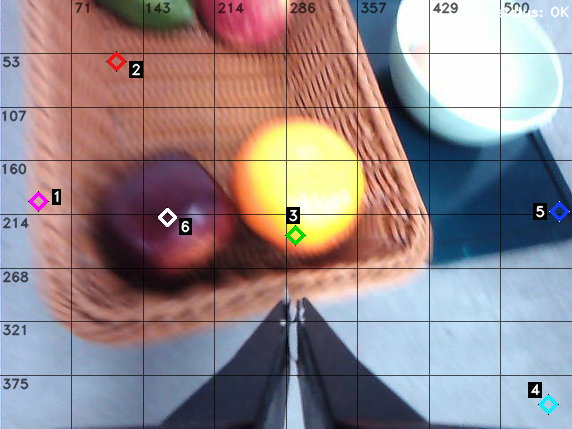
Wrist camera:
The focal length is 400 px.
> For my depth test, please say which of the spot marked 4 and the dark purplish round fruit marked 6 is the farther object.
spot marked 4
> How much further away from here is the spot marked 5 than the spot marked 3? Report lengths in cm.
12.6
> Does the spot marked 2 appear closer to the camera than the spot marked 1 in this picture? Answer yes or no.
no
